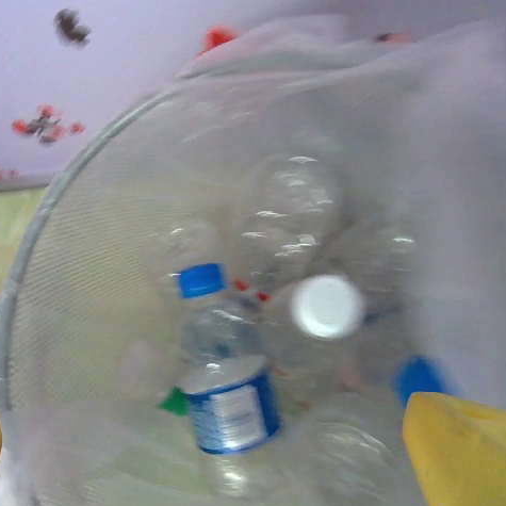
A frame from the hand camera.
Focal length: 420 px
[request] The bin at pixel (67,297) — how far ahead of the fingertips along the approach axis in m?
[reply] 0.164
[request] is the gripper right of the bin at pixel (67,297)
Write 1 for yes and 0 for no.
[reply] 1
